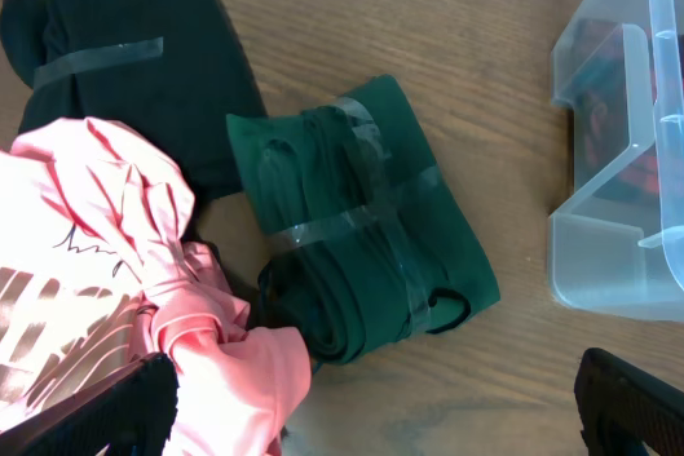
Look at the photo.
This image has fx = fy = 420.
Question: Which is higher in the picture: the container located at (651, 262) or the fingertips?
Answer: the container located at (651, 262)

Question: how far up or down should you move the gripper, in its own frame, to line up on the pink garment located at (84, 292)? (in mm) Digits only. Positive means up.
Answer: -59

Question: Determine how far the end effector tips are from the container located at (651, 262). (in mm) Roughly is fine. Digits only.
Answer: 170

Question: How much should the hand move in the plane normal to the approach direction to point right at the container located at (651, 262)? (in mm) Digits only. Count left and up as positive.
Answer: -135, -31

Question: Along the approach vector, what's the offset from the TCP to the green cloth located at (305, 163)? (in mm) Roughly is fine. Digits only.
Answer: 164

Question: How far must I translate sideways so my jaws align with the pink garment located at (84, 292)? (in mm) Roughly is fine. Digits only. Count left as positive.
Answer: 150

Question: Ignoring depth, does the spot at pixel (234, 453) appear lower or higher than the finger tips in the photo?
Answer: lower

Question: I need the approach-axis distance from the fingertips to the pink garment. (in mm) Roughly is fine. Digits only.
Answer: 112

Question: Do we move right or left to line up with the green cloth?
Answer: left

